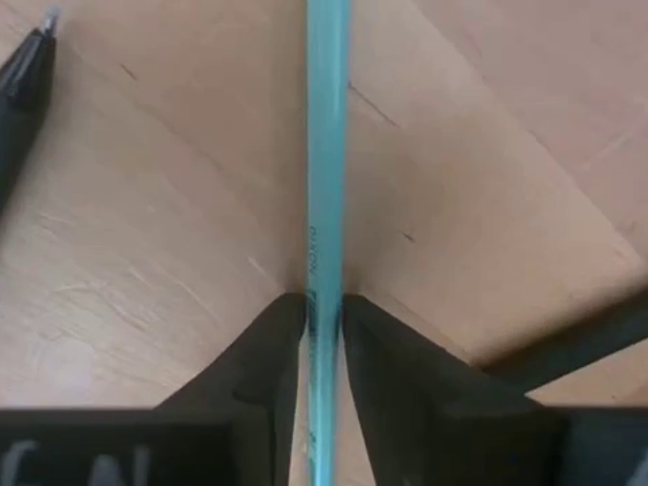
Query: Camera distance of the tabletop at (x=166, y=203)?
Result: 3.5 inches
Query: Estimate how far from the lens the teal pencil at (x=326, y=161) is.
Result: 3.5 inches
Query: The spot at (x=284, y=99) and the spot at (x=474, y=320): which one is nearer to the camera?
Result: The spot at (x=284, y=99)
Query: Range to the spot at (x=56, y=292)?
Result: 3.7 inches
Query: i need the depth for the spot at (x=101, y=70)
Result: 3.0 inches
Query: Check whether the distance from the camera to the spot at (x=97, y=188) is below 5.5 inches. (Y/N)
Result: Y
